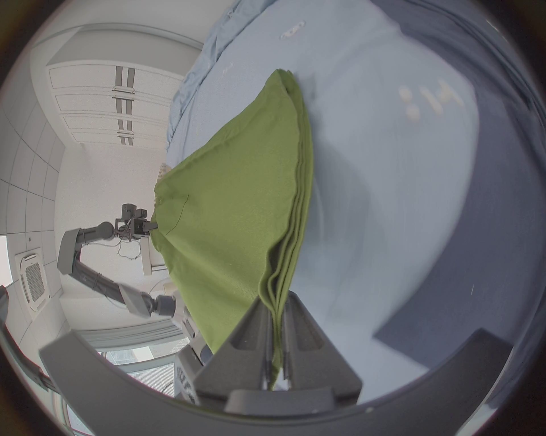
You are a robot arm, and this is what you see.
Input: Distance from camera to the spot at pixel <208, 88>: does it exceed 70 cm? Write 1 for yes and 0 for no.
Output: 0
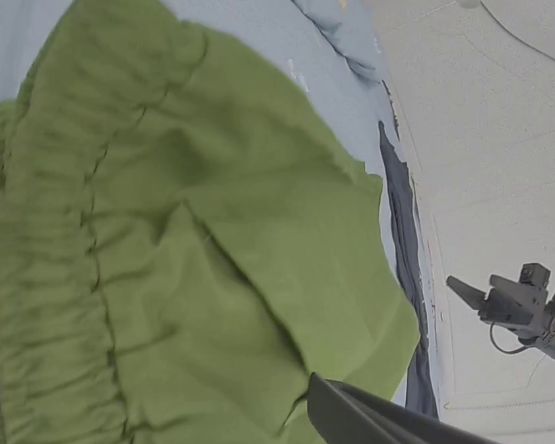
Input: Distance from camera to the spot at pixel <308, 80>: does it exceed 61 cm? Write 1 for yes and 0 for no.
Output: 0
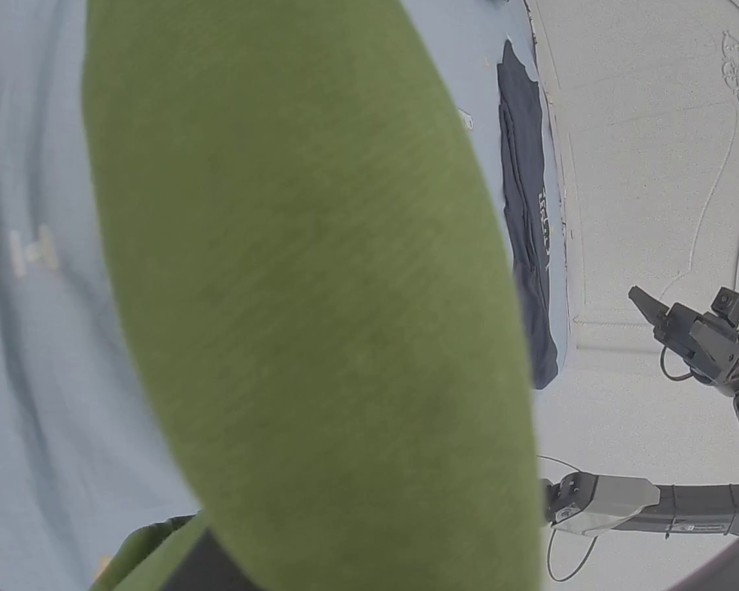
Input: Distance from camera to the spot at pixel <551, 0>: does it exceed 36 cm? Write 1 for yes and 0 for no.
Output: 1
